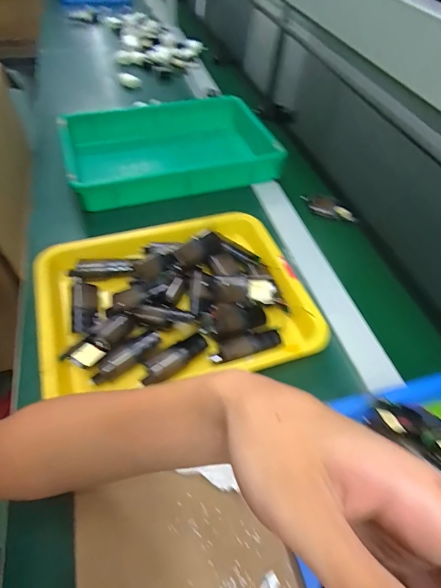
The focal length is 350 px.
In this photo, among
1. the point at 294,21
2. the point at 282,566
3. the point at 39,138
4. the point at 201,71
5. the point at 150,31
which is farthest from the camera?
the point at 294,21

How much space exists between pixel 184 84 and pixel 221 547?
102.8 cm

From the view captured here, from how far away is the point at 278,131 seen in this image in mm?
934

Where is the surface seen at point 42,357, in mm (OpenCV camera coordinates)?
(-198, 71, 384)

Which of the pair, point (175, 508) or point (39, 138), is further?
point (39, 138)

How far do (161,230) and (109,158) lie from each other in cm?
29.2

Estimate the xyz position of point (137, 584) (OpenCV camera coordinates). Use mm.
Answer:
(-70, 244, 290)

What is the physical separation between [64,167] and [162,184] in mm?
171

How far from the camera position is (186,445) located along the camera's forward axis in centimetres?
20.0

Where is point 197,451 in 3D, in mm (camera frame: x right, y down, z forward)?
(-13, 90, 200)

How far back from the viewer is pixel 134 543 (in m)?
0.307

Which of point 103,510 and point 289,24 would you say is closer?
point 103,510

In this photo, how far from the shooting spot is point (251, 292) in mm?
459

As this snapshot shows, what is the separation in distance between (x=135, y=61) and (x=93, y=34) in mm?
414

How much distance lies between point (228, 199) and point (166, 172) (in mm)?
138

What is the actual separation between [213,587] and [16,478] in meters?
0.187

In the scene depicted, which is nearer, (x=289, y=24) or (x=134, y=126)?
(x=134, y=126)

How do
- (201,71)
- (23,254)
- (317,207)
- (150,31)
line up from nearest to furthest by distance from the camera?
(23,254) → (317,207) → (201,71) → (150,31)

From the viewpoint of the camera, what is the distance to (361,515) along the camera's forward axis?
129 mm

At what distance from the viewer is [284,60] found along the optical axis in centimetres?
152.8

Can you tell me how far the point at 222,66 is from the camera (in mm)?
1119

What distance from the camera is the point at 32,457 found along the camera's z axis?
0.240m

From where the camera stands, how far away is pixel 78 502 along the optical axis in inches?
12.55
